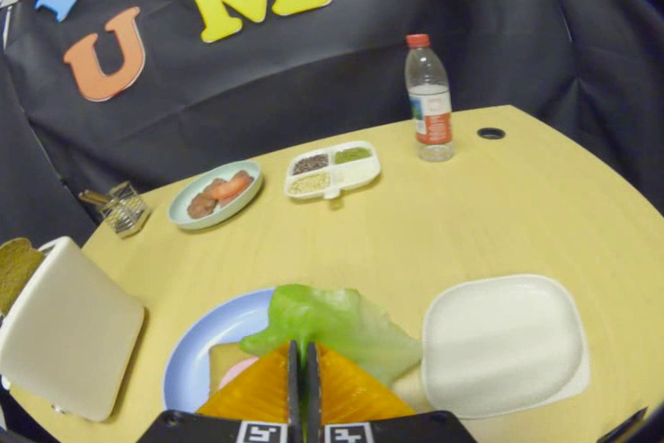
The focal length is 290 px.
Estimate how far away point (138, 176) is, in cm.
81.7
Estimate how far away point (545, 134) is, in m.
0.43
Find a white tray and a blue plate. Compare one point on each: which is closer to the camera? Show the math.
White tray: pixel (349, 174), depth ≈ 44.9 cm
Blue plate: pixel (234, 320), depth ≈ 27.3 cm
Comparison: 27.3 < 44.9
Closer: blue plate
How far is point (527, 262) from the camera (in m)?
0.23
